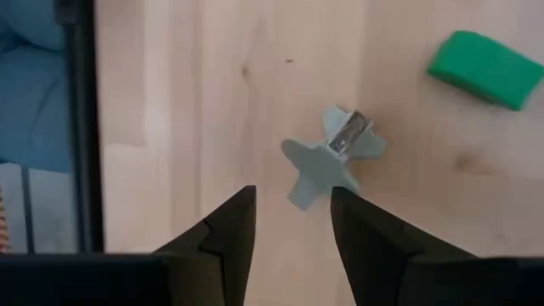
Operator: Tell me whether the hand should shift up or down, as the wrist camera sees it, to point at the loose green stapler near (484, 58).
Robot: That's a move up.
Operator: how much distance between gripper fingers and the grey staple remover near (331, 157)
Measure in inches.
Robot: approx 1.4 inches
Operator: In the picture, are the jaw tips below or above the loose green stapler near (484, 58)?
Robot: In the picture, the jaw tips are below the loose green stapler near (484, 58).
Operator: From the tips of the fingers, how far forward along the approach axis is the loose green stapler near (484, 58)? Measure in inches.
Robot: Around 0.6 inches to go.
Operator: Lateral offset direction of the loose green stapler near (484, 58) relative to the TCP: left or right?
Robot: Right, I think.
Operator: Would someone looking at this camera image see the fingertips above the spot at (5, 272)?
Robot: Yes.
